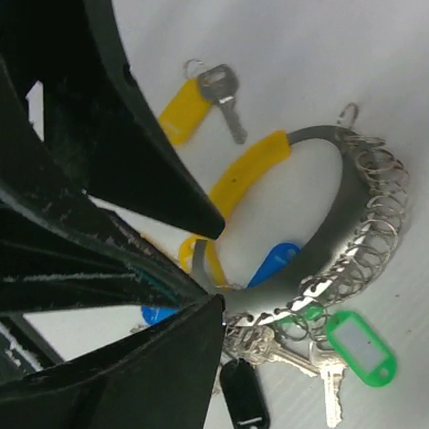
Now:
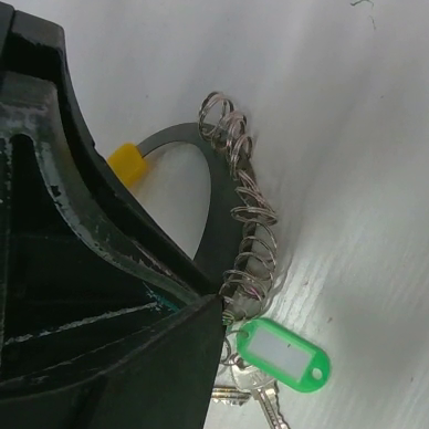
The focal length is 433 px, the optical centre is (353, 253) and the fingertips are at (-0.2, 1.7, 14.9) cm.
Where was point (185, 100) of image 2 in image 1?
[337, 106]
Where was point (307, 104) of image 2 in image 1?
out of view
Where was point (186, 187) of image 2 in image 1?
[318, 178]
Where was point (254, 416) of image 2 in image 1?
[317, 390]
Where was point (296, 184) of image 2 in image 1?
[416, 208]
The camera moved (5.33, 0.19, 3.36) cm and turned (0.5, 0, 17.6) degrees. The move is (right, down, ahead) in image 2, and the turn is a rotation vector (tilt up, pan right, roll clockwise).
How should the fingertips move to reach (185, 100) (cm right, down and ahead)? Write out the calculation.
Same point in image 1: (337, 106)
Lens distortion: small
Without the rotation = (337, 106) rotated by (-0.5, 0, -17.6) degrees = (294, 122)
Shift in x = 294 - 185 = 109 px
Pixels from centre = 294 - 353 = -59 px
Depth = (focal length × move right - pixels from centre × move ahead) / shift = (433 × 5.33 - (-59) × 3.36) / 109 = (2307.89 - (-198.24)) / 109 = 2506.13 / 109 = 23.0 cm
Right of the camera = (x - centre x) × depth / focal length = (185 - 353) × 23.0 / 433 = -8.9 cm
Down from the camera = (y - centre y) × depth / focal length = (100 - 253) × 23.0 / 433 = -8.1 cm
Offset = (right, down, depth) - fingertips = (-8.9, -8.1, 23.0) - (-0.2, 1.7, 14.9) = (-8.7, -9.8, 8.1) cm
Between the fingers? no
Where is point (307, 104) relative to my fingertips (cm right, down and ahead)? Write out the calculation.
Same point in image 1: out of view, so can't triangulate
Depth ≈ 20.9 cm
Right of the camera = (x - centre x) × depth / focal length = (307 - 353) × 20.9 / 433 = -2.2 cm
Down from the camera = (y - centre y) × depth / focal length = (104 - 253) × 20.9 / 433 = -7.2 cm
Offset = (right, down, depth) - fingertips = (-2.2, -7.2, 20.9) - (-0.2, 1.7, 14.9) = (-2.0, -8.9, 6.0) cm
Between the fingers? no
